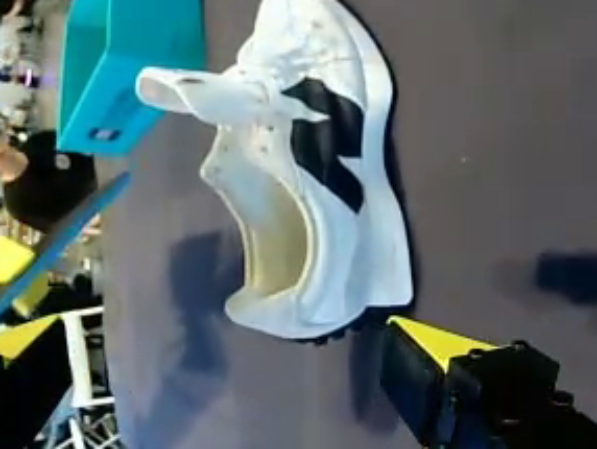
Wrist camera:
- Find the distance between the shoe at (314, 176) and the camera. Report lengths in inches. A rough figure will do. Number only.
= 11
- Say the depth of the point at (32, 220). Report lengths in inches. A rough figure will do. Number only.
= 62
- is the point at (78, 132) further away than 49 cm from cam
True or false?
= true
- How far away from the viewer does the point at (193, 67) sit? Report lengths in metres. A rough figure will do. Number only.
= 0.53
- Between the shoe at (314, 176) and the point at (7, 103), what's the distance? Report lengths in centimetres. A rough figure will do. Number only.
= 772
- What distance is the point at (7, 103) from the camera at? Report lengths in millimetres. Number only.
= 5968
